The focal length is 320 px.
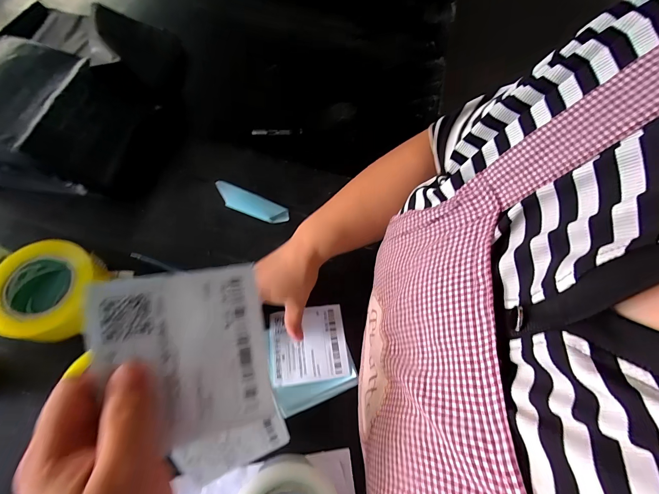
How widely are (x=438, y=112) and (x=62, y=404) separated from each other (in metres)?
0.725

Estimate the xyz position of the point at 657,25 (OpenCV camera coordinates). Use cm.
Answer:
(18.7, -12.6, 18.0)

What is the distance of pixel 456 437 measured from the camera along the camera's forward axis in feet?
0.576

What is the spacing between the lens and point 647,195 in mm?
154

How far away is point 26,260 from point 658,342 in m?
0.608

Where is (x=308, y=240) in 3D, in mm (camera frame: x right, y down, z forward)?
(-25, -8, 379)

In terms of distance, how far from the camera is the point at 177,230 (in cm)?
49.7

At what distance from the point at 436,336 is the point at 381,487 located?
0.345 feet

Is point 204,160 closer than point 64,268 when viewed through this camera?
No

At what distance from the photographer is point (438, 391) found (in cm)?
19.8

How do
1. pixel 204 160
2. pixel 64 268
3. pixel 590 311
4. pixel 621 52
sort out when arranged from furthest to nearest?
pixel 204 160 → pixel 64 268 → pixel 621 52 → pixel 590 311

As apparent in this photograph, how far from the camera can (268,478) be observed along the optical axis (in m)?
0.339

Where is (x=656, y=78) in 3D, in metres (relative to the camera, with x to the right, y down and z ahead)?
(0.174, -0.090, 0.169)

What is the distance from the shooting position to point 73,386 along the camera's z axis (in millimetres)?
179

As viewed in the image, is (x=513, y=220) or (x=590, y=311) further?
(x=513, y=220)

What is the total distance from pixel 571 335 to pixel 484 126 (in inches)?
7.22

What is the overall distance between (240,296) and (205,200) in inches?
13.81

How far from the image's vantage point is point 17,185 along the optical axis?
20.48 inches

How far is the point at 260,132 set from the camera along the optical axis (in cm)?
59.3

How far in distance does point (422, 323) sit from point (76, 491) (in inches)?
8.51

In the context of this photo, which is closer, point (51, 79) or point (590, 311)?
point (590, 311)

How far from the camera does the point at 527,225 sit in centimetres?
19.5

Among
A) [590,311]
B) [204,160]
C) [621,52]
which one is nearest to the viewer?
[590,311]
